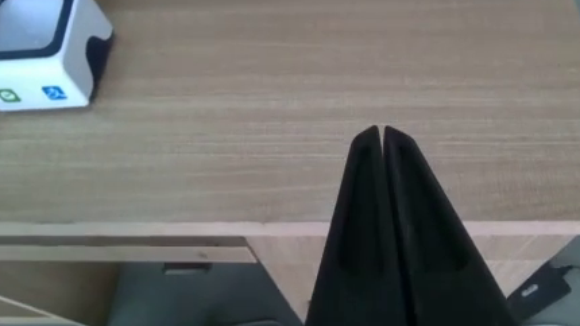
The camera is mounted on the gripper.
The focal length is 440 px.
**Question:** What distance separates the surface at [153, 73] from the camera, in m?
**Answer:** The surface at [153, 73] sits about 0.474 meters away.

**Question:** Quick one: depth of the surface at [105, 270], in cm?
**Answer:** That's 109.2 centimeters.

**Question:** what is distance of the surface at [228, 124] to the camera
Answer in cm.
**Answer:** The camera is 42.6 centimeters from the surface at [228, 124].

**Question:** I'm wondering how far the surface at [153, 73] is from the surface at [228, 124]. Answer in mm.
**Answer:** ~111 millimeters

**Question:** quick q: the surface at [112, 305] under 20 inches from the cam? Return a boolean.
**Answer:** false

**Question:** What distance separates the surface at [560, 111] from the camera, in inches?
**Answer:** Depth: 15.2 inches.

